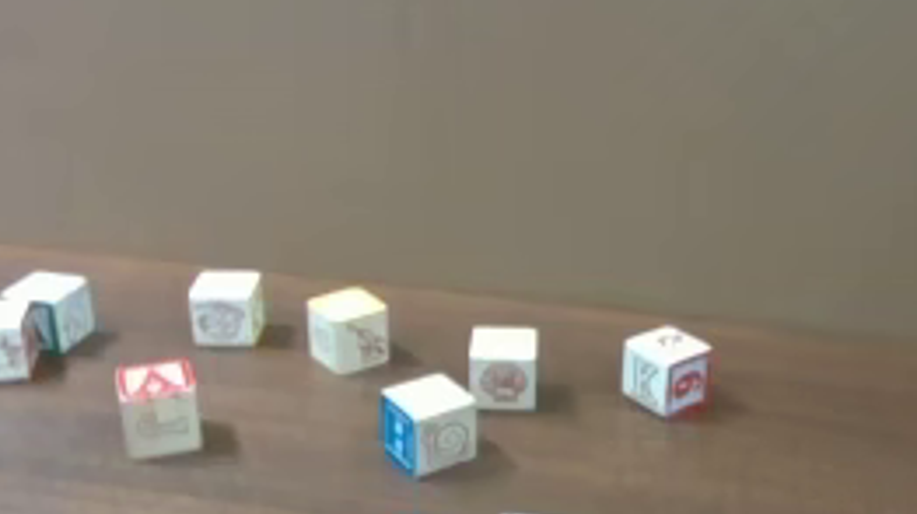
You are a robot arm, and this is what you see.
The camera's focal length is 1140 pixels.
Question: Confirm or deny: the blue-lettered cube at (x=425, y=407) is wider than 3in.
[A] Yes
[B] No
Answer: [B] No

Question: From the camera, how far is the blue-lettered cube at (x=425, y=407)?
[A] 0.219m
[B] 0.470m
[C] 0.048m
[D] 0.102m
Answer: [B] 0.470m

